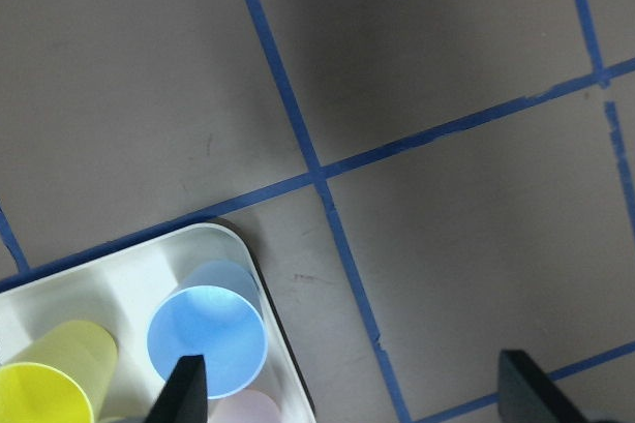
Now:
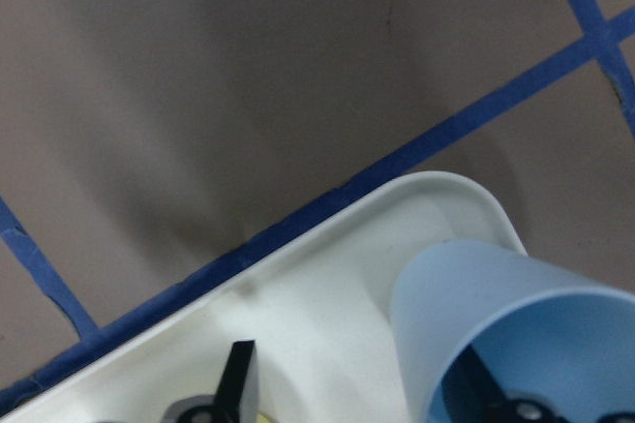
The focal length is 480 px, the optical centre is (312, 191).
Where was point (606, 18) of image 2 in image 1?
[321, 165]
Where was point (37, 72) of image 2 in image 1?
[25, 133]
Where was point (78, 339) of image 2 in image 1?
[17, 271]
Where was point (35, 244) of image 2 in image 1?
[5, 218]
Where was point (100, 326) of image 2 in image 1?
[31, 267]
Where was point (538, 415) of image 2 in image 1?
on the gripper
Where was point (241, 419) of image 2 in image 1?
on the gripper
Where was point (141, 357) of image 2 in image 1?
[48, 287]
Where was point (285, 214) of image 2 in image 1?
[139, 229]
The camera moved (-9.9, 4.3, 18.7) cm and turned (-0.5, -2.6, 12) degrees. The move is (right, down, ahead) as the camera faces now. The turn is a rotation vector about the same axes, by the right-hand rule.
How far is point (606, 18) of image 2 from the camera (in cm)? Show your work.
In image 1: (321, 165)
Lens distortion: small
Corrected for the turn = (321, 165) rotated by (0.5, 2.6, -12) degrees = (337, 157)
Parallax in x = 337 - 606 = -269 px
Pixels from centre = 337 - 312 = 25 px
Depth = (focal length * move right - pixels from centre * move ahead) / parallax = (480 * (-9.9) - 25 * 18.7) / (-269) = (-4752 - 467.5) / (-269) = -5219.5 / (-269) = 19.4 cm
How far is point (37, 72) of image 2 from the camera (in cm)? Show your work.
In image 1: (25, 133)
Lens distortion: small
Corrected for the turn = (25, 133) rotated by (0.5, 2.6, -12) degrees = (48, 188)
Parallax in y = 188 - 72 = 116 px
Pixels from centre = 188 - 191 = -3 px
Depth = (focal length * move down - pixels from centre * move ahead) / parallax = (480 * 4.3 - (-3) * 18.7) / 116 = (2064 - (-56.1)) / 116 = 2120.1 / 116 = 18.3 cm
